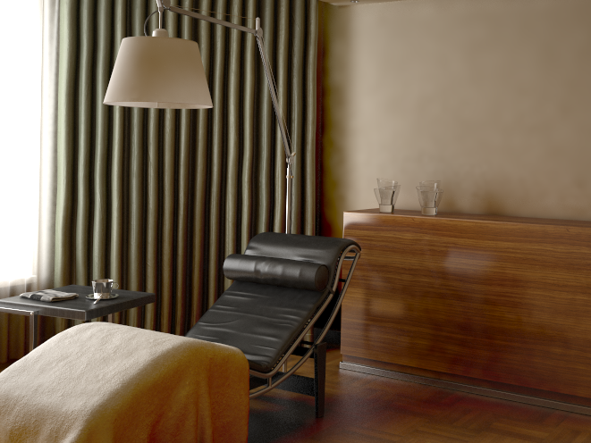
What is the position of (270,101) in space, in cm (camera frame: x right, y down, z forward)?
(-15, -73, 479)

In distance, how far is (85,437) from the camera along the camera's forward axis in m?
2.64

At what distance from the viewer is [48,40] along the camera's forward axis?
4568 millimetres

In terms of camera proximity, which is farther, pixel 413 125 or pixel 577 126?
pixel 413 125

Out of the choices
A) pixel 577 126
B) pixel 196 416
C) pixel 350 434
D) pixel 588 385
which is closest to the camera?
pixel 196 416

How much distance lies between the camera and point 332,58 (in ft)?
16.4

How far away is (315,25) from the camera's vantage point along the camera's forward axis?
4.79 m

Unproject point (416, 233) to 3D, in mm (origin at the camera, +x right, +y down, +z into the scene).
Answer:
(650, 64, 4235)

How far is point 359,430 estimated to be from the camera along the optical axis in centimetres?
358

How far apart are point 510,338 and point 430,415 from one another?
58 cm

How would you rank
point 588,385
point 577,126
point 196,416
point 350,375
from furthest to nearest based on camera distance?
point 350,375 > point 577,126 > point 588,385 > point 196,416

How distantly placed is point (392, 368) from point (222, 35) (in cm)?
218

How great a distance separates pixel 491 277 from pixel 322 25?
2027mm

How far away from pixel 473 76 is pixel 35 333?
8.76ft

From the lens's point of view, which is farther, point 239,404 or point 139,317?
point 139,317

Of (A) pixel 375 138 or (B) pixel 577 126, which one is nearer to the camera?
(B) pixel 577 126

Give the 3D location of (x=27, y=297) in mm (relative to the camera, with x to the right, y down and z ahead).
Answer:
(-1245, 350, 3810)

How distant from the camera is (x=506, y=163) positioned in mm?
4369

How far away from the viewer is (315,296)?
3.78 metres

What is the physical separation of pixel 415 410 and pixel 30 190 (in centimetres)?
246

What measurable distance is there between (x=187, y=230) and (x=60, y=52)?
4.19ft

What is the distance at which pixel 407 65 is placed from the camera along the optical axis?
4.69 metres

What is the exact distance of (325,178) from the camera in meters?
5.07
